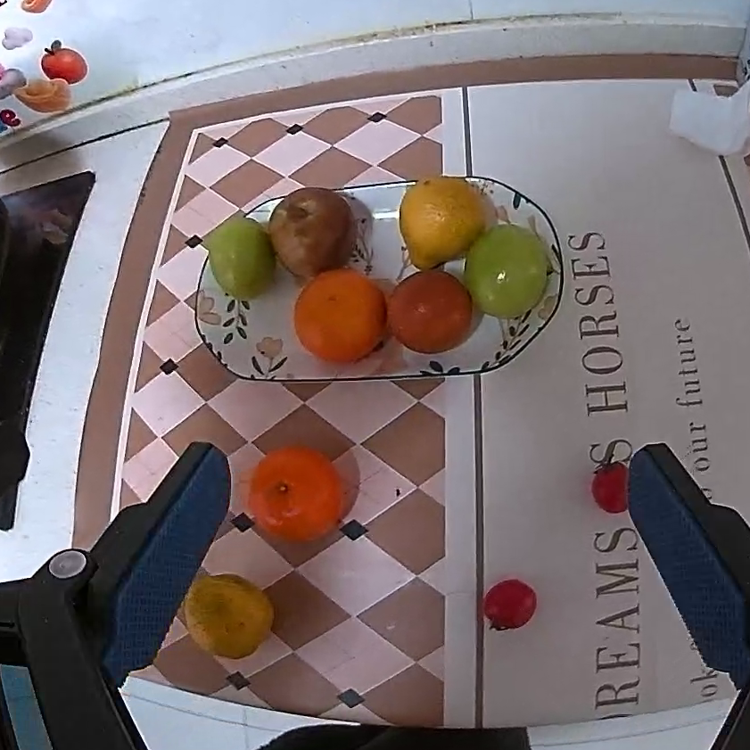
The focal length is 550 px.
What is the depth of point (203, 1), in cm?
44.6
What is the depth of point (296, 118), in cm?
52.6
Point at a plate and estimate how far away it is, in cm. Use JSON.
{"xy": [249, 334], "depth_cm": 41.5}
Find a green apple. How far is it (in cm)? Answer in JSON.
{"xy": [506, 267], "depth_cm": 35.2}
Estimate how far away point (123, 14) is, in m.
0.442
